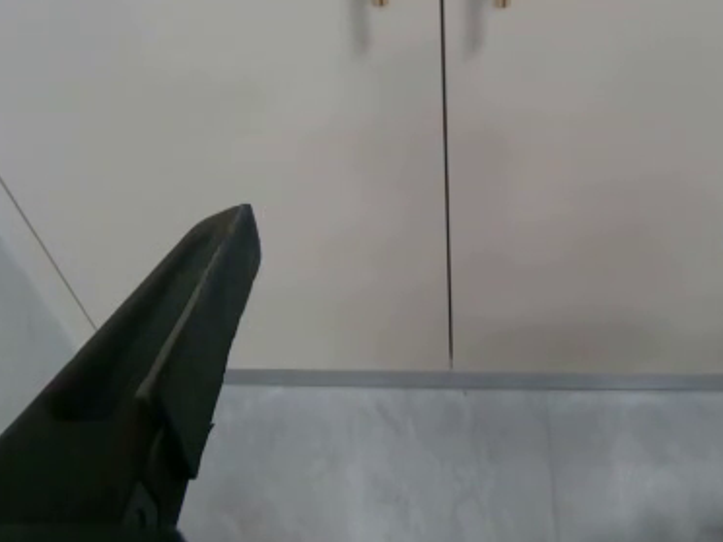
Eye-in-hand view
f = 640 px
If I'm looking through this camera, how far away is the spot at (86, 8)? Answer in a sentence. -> The spot at (86, 8) appears at a camera distance of 0.480 meters.
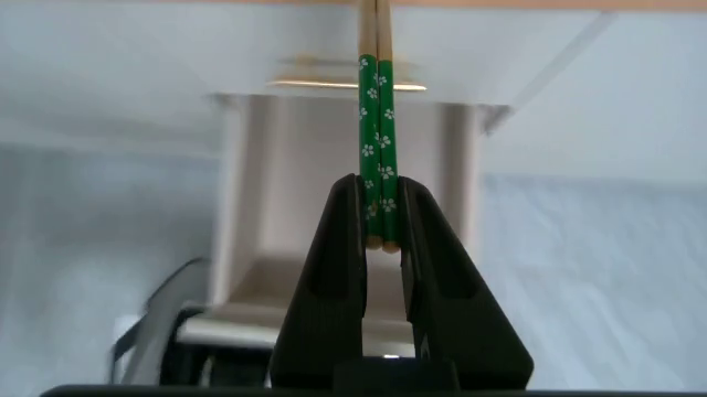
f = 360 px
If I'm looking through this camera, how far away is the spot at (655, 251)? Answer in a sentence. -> The spot at (655, 251) appears at a camera distance of 0.988 meters.
